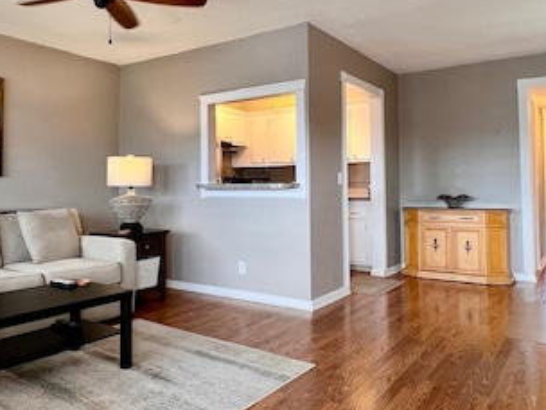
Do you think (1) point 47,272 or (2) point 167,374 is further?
(1) point 47,272

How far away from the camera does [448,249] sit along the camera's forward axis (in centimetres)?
536

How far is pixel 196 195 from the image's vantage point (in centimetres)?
467

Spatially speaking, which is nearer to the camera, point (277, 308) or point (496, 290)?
point (277, 308)

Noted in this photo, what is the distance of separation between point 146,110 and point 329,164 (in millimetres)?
2159

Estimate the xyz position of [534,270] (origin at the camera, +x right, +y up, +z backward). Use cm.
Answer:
(286, -72, -531)

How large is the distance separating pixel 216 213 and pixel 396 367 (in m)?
2.37

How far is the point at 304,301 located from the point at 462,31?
2.86 metres

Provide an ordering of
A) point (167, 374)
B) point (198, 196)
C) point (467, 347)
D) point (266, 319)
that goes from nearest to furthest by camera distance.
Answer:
point (167, 374)
point (467, 347)
point (266, 319)
point (198, 196)

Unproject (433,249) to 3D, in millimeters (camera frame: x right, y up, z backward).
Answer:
(1826, -502, -5458)

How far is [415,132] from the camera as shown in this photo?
5.97 m

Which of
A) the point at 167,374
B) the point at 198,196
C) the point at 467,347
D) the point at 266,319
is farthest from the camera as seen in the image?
the point at 198,196

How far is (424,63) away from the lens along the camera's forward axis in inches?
218

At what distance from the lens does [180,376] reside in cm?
256

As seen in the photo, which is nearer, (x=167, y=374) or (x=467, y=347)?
(x=167, y=374)

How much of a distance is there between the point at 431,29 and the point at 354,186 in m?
2.37

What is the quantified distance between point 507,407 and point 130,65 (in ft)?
15.5

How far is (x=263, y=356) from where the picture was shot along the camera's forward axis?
289 centimetres

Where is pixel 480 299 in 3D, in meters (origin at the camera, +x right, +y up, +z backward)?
(1.90, -0.87, -4.42)

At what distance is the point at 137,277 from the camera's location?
13.2ft

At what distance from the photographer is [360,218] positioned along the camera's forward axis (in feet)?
18.9

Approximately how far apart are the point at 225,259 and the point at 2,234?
6.36ft

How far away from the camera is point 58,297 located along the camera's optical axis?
249 cm
